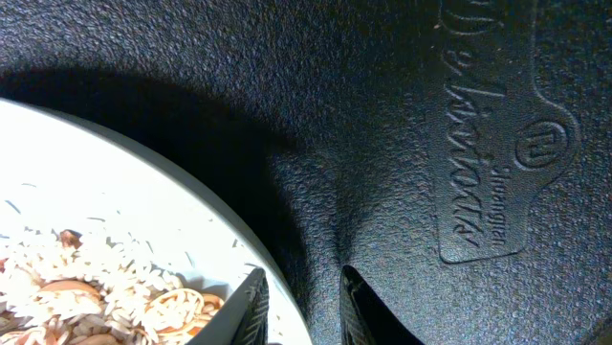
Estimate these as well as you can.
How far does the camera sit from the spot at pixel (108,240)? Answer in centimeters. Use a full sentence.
Relative to the camera, the spot at pixel (108,240) sits at a depth of 9.0 centimeters.
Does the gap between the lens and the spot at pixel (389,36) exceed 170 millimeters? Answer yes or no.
No.
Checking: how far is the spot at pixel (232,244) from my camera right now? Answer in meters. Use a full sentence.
From where the picture was taken, the spot at pixel (232,244) is about 0.090 meters away.
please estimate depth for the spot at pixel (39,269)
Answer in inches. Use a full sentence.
The spot at pixel (39,269) appears at a camera distance of 3.6 inches.
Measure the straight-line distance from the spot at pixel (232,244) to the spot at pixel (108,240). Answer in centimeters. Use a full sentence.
The direct distance between the spot at pixel (232,244) and the spot at pixel (108,240) works out to 3.7 centimeters.
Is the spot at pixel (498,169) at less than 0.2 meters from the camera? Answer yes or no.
Yes.
